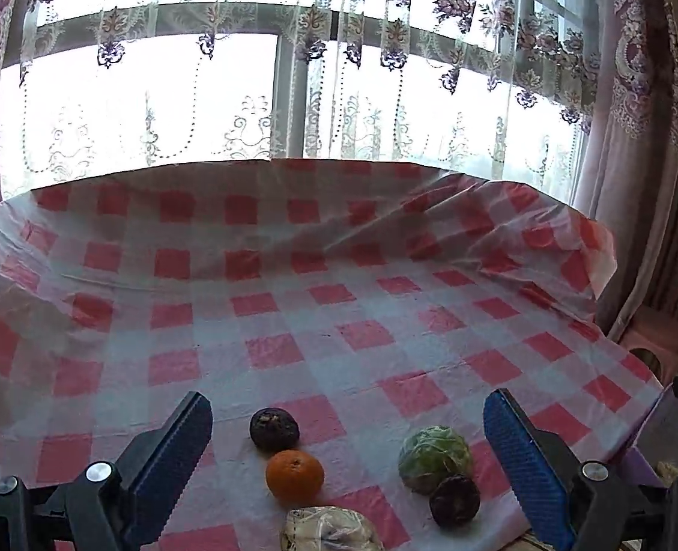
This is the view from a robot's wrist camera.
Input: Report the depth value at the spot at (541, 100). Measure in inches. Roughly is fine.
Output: The depth is 37 in.
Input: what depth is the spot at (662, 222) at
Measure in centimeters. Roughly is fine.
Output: Estimated at 85 cm.
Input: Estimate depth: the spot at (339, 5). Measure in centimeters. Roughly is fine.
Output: The depth is 64 cm.
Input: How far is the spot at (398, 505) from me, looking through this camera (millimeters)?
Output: About 234 mm from the camera.
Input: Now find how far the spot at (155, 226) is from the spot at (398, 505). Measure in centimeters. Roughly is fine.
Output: I'd say 53 cm.
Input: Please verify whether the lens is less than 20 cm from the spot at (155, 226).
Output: no
